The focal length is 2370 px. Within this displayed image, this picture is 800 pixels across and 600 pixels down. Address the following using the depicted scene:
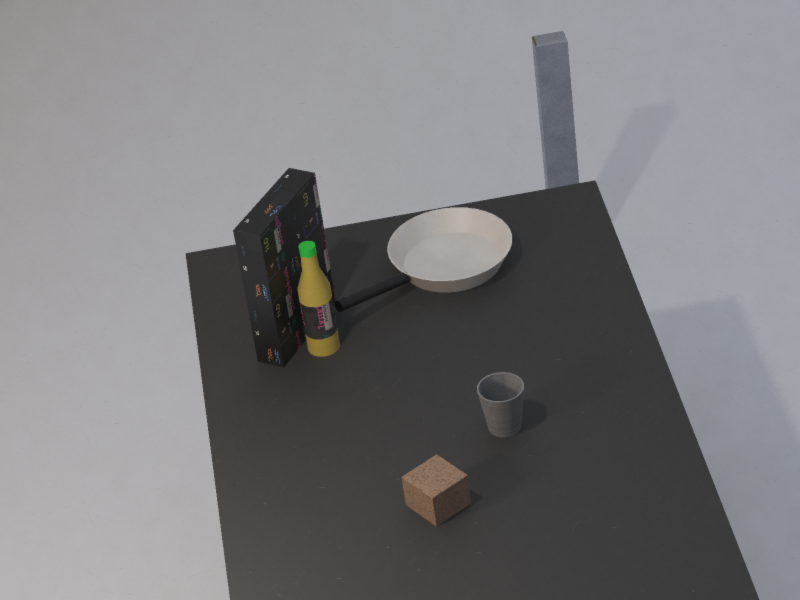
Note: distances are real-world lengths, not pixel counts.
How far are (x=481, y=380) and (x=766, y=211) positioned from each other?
1831 mm

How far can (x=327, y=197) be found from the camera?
19.734ft

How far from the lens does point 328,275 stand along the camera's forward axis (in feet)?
14.585

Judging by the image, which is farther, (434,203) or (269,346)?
(434,203)

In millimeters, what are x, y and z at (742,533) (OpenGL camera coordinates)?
(702, -479, -4862)

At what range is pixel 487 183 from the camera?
5.984 meters

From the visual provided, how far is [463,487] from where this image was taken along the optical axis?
13.021ft

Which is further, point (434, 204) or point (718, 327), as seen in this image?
point (434, 204)

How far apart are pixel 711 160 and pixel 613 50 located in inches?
23.99

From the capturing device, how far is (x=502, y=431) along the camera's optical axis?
4118mm

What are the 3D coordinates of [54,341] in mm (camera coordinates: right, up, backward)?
(-824, -99, -5657)

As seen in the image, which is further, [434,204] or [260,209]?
[434,204]

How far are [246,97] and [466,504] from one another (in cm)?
266.5

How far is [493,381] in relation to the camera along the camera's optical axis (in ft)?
13.562

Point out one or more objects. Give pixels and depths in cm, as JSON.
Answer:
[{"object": "cup", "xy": [502, 402], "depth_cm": 406.6}, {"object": "box", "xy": [436, 490], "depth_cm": 394.0}]

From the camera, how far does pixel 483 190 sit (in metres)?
5.961

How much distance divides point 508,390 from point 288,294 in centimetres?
46.1

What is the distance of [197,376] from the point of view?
5.486 metres
